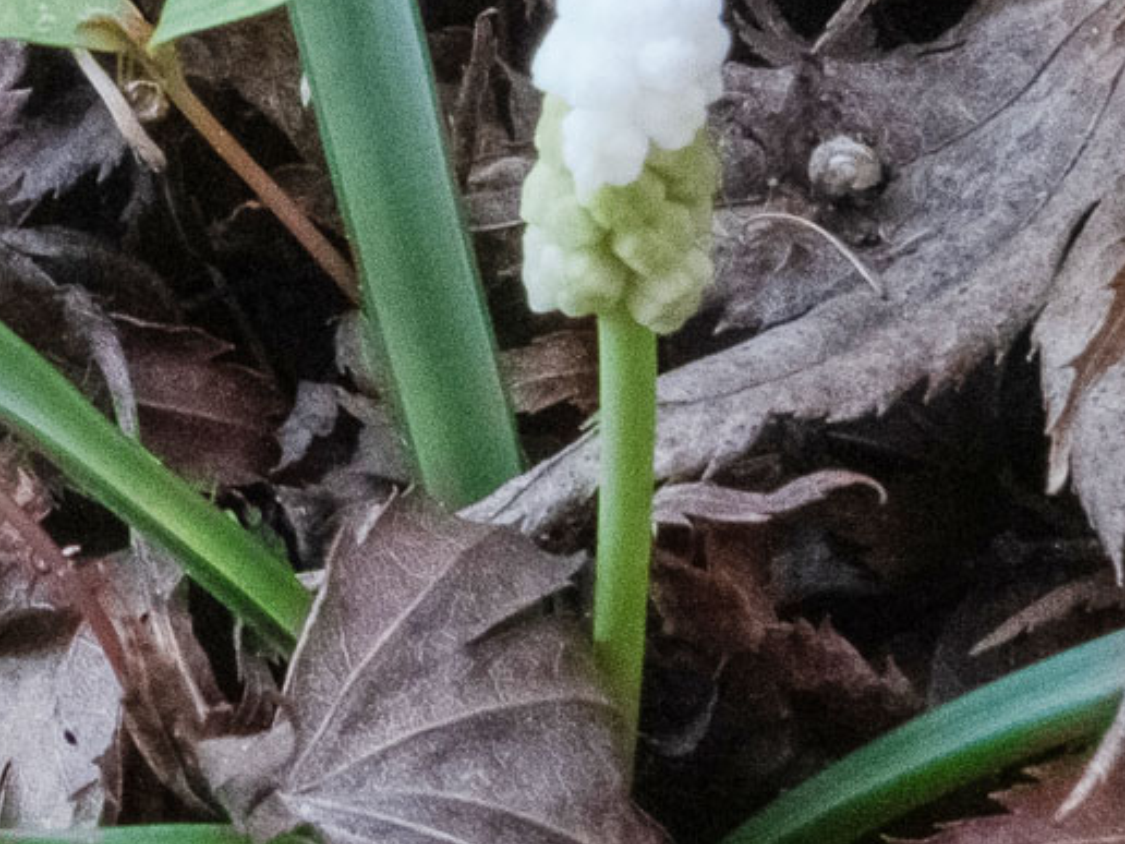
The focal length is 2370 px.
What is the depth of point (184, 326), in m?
0.166
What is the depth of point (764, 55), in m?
0.164
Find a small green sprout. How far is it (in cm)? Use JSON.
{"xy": [99, 11], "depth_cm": 12.6}
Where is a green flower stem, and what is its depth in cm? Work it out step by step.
Pixel: (624, 511)
Endpoints: (624, 310), (624, 760)
Span in the image = 760 - 310 = 450 px
Actual span ≈ 2.4 cm
Distance from the camera = focal length × actual span / span in the image = 2370 × 2.4 / 450 = 12.6 cm
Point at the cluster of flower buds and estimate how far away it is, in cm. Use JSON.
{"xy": [626, 140], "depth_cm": 10.7}
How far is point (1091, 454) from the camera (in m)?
0.137
